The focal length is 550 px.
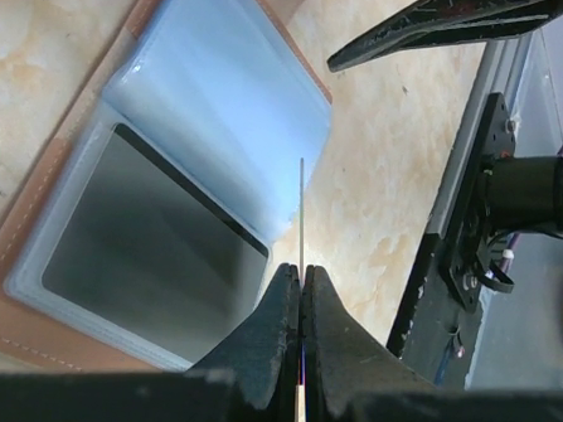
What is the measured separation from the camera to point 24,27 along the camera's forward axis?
15.1cm

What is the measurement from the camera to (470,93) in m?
0.46

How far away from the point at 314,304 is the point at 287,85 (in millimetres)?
134

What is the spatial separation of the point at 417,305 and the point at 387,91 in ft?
0.47

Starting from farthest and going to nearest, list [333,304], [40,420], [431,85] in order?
[431,85] > [333,304] > [40,420]

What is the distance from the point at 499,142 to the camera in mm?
476

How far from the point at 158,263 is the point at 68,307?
32 mm

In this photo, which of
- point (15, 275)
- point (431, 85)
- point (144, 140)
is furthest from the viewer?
point (431, 85)

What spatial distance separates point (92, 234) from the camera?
0.15 metres

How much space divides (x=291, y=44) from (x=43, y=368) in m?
0.16

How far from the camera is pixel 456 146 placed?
1.397 ft

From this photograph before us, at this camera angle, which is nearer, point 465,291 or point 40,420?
point 40,420

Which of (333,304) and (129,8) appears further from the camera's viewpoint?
(129,8)

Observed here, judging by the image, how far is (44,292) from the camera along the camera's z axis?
0.14m

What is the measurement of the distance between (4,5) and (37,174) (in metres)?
0.04

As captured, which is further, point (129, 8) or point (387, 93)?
point (387, 93)

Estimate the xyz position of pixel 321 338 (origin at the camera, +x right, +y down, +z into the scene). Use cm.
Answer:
(0.7, 2.2, 9.2)

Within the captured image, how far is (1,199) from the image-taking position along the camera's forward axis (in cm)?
14.6

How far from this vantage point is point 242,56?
203mm

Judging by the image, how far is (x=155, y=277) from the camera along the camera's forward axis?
0.565ft

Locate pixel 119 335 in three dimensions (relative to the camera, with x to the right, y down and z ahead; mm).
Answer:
(-47, 37, 161)

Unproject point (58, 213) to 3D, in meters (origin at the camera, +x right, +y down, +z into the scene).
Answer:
(-0.059, 0.001, 0.147)

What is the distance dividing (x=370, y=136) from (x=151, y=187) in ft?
0.55
